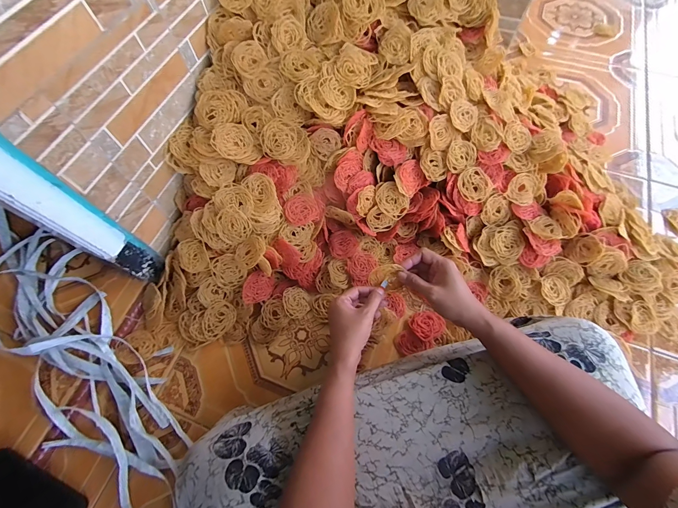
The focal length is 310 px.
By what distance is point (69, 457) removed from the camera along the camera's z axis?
509 mm

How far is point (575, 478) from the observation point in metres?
0.360

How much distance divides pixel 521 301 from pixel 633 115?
637mm

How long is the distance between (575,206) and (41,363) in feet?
3.294

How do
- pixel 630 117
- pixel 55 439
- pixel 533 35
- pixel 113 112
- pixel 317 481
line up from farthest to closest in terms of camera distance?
1. pixel 533 35
2. pixel 630 117
3. pixel 55 439
4. pixel 113 112
5. pixel 317 481

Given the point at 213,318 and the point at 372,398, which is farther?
the point at 213,318

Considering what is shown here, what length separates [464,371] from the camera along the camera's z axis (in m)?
0.436

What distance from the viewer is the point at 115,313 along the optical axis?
0.589m

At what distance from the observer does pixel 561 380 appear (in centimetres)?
36.4

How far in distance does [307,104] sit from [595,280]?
1.990 ft

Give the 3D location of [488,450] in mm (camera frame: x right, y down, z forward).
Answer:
(189, 249, 390)

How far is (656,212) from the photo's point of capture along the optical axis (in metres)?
0.666

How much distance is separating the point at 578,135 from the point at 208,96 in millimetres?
814

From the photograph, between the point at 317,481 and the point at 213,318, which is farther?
the point at 213,318

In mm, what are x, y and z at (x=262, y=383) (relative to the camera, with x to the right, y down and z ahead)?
(-136, 230, 547)

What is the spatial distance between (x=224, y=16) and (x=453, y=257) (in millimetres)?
583

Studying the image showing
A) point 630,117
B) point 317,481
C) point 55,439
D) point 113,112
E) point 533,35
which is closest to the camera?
point 317,481

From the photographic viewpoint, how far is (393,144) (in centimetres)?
56.5

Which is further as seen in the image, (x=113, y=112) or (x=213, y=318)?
(x=213, y=318)

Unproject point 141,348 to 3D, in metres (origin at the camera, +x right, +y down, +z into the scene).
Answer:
(-0.360, 0.172, 0.563)

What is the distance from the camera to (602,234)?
1.878 ft

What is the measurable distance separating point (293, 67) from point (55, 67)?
12.18 inches

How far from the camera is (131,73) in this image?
0.424m
